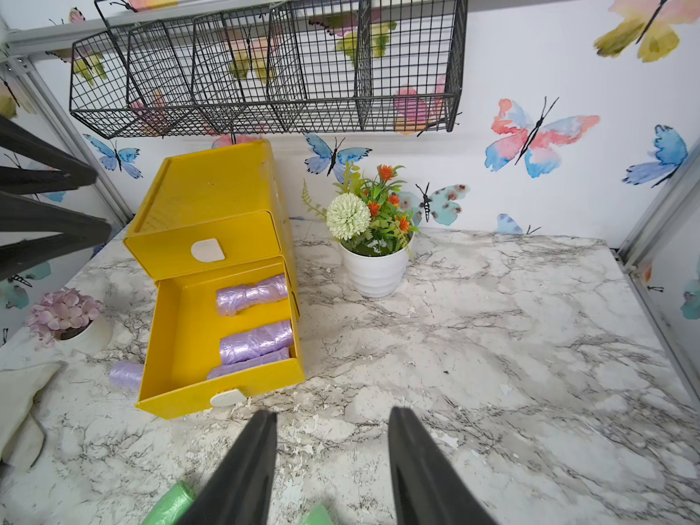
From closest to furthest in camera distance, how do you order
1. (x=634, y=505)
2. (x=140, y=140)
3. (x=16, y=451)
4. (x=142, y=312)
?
(x=634, y=505) < (x=16, y=451) < (x=142, y=312) < (x=140, y=140)

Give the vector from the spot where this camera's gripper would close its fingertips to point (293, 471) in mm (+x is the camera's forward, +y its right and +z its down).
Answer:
(274, -65, 198)

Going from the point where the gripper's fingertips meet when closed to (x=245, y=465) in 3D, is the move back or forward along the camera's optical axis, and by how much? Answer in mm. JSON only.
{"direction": "back", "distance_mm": 25}

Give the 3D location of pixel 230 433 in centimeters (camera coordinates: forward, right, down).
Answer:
(40.0, -16.9, 22.4)

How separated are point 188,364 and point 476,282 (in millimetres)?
491

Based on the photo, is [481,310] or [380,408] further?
[481,310]

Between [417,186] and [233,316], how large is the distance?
415 mm

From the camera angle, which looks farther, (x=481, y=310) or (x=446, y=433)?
(x=481, y=310)

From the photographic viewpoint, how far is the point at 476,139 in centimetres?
51.7

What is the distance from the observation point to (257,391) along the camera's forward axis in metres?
0.362

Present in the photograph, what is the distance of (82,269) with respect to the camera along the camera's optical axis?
0.641 meters

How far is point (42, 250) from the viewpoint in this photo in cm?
15.4

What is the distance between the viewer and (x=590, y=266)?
564 millimetres

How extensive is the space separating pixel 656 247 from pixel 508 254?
0.219 metres

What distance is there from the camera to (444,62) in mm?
439

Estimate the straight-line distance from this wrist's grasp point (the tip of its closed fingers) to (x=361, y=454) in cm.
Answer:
33.8

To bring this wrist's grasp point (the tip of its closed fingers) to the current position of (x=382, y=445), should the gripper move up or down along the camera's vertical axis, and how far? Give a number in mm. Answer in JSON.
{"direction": "down", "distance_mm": 171}

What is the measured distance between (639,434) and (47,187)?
633mm

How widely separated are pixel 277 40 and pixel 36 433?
26.27 inches

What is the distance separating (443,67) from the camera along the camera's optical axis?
44.4 centimetres

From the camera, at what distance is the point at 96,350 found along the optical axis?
49.1 cm

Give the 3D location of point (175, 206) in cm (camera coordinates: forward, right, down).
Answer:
(38.0, -23.9, -7.1)

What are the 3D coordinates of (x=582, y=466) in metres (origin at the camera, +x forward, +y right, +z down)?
(0.368, 0.267, 0.222)

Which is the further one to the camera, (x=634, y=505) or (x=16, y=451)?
(x=16, y=451)

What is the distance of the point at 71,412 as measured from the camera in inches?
16.73

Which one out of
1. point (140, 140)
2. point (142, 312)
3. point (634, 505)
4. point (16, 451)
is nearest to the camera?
point (634, 505)

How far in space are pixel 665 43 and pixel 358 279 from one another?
0.487 meters
